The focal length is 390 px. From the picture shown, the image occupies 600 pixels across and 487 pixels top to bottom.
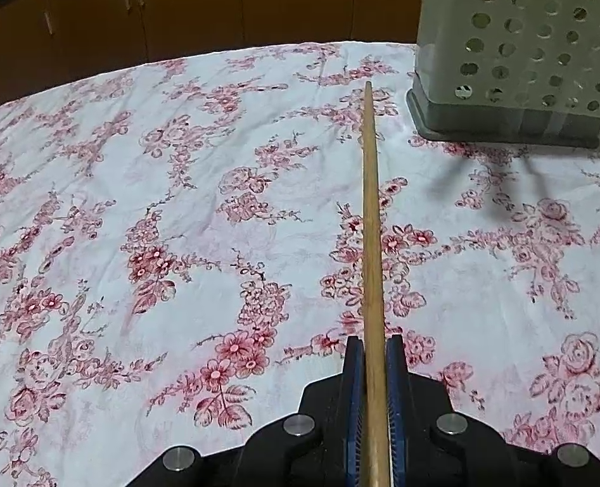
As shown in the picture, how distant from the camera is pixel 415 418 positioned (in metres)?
0.077

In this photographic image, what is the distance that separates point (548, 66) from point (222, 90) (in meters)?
0.213

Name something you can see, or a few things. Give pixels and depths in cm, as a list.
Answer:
- chopstick (373, 232): 15.7 cm
- floral counter (123, 220): 18.6 cm
- holder (541, 23): 14.5 cm

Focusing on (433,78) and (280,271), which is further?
(433,78)

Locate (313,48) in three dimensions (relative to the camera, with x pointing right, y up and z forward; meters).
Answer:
(0.006, 0.164, 0.302)

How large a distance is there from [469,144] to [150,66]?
28.1cm

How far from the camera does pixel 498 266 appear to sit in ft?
0.485

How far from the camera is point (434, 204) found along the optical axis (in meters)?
0.174

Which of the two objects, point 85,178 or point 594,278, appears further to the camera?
point 85,178

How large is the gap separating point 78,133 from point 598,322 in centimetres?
33.9

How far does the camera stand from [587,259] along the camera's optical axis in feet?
0.474

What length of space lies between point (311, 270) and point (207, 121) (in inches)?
5.33

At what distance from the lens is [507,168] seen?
190mm

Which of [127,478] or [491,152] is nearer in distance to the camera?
[127,478]

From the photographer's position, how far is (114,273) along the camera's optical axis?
0.165 metres

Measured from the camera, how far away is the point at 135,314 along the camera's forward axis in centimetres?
15.0

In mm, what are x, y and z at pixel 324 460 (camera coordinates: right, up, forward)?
(3, -42, 68)

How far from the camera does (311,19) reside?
1201 millimetres
